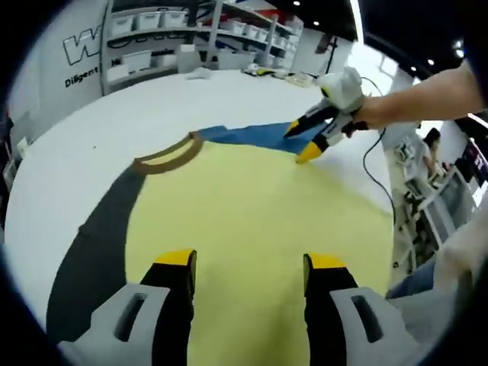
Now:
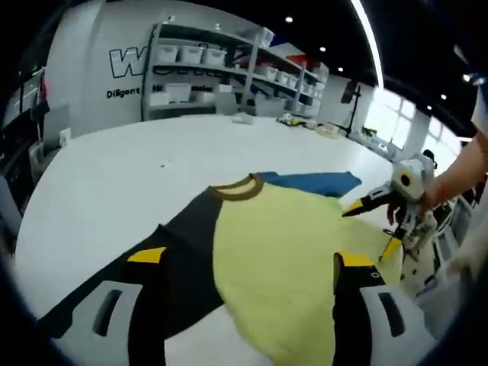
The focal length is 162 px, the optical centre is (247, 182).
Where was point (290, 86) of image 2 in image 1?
[259, 39]
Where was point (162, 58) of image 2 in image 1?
[116, 31]
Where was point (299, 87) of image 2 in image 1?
[270, 40]
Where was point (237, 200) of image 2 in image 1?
[164, 172]
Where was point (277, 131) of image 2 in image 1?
[238, 82]
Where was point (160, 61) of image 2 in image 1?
[114, 35]
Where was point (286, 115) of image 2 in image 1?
[252, 65]
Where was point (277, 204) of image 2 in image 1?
[217, 169]
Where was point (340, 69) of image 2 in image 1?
[316, 23]
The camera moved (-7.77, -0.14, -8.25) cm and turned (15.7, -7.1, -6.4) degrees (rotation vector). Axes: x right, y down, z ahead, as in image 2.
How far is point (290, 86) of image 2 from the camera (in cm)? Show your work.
Match in image 1: (259, 39)
Lens distortion: too large to triangulate
Depth ~ 295.7 cm
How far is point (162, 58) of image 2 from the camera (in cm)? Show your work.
Match in image 1: (116, 31)
Lens distortion: too large to triangulate
Depth ~ 129.1 cm
